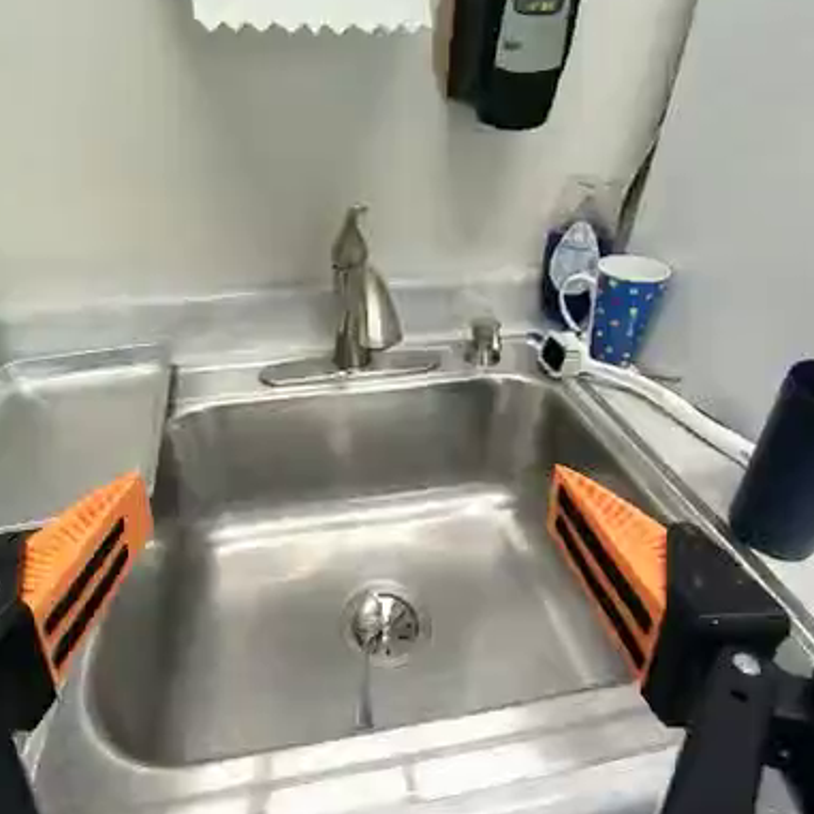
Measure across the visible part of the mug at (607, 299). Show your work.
Real size ≈ 12.5 cm
Edges: (590, 340), (627, 254)
Size in pixels = sqrt((627 - 590)^2 + (340 - 254)^2) = 94 px
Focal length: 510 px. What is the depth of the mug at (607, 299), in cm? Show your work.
Distance from the camera = focal length * real size / size in pixels = 510 * 12.5 / 94 = 67.8 cm
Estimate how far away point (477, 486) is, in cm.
77.2
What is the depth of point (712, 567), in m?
0.121
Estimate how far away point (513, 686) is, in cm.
56.5
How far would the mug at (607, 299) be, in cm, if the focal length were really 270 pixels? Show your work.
Distance from the camera = focal length * real size / size in pixels = 270 * 12.5 / 94 = 35.9 cm
